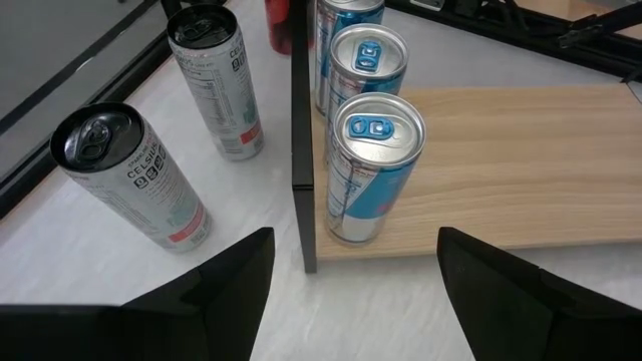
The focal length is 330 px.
Of the spot at pixel column 33, row 69 and the spot at pixel column 354, row 177, which lies nearer to the camera? Format: JSON

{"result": "spot at pixel column 354, row 177"}

Find the real distance, not the image one, between the spot at pixel column 33, row 69 and the spot at pixel column 603, row 105. Answer in millimetres. Format: JSON

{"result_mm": 2274}

The spot at pixel column 603, row 105 vs the spot at pixel column 332, row 208, which is nearer the lens? Format: JSON

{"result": "spot at pixel column 332, row 208"}

Could you estimate how far the spot at pixel column 359, row 210 is from the camera? Answer in millimetres. Format: JSON

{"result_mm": 218}

What is the distance between the camera and the spot at pixel column 553, row 148? Answer in millimetres. Format: JSON

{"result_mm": 345}

